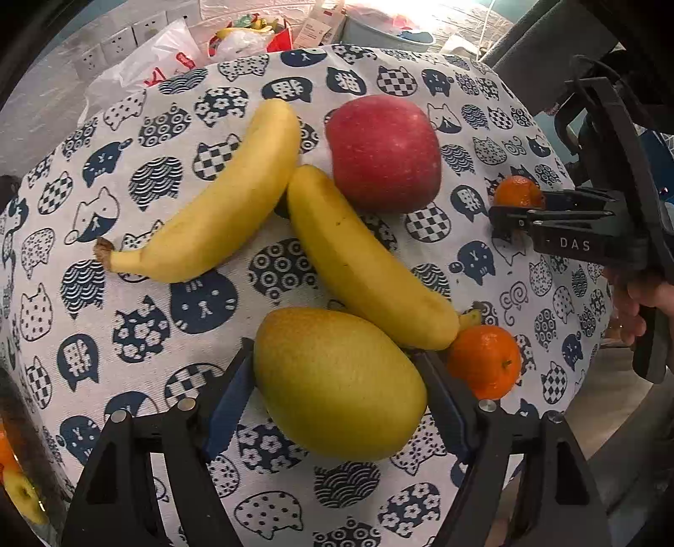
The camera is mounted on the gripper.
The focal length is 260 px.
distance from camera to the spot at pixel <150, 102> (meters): 0.121
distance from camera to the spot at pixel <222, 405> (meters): 0.073
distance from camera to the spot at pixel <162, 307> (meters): 0.122
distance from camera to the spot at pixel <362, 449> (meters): 0.075
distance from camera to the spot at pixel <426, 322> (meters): 0.126
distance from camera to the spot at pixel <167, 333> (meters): 0.120
